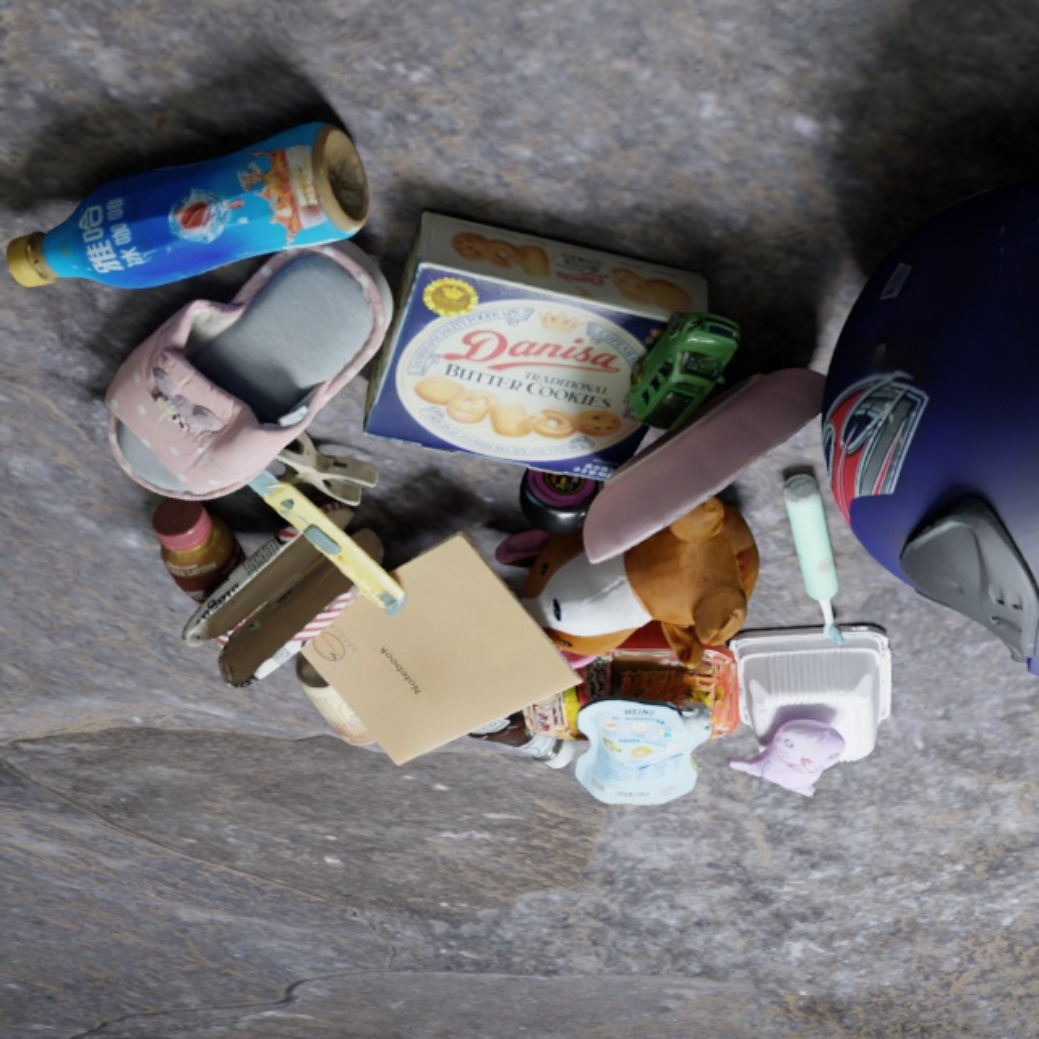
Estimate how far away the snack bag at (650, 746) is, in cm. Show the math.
Edges: (578, 726), (710, 726)
Actual size ~ 11.1 cm
Apparent size = 710 - 578 = 132 px
Focal length ~ 1490 px
Distance from the camera = focal length * actual size / apparent size = 1490 * 11.1 / 132 = 125.3 cm
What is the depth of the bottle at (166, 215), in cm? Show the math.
Edges: (6, 263), (365, 171)
Actual size ~ 21.1 cm
Apparent size = sqrt((365 - 6)**2 + (263 - 171)**2) = 371 px
Distance from the camera = focal length * actual size / apparent size = 1490 * 21.1 / 371 = 84.7 cm
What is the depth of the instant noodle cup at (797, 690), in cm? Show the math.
Edges: (739, 691), (891, 691)
Actual size ~ 13.4 cm
Apparent size = 891 - 739 = 152 px
Distance from the camera = focal length * actual size / apparent size = 1490 * 13.4 / 152 = 131.4 cm
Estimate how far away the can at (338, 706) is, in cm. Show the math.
Edges: (295, 662), (364, 747)
Actual size ~ 9.8 cm
Apparent size = sqrt((364 - 295)**2 + (747 - 662)**2) = 109 px
Distance from the camera = focal length * actual size / apparent size = 1490 * 9.8 / 109 = 134.0 cm
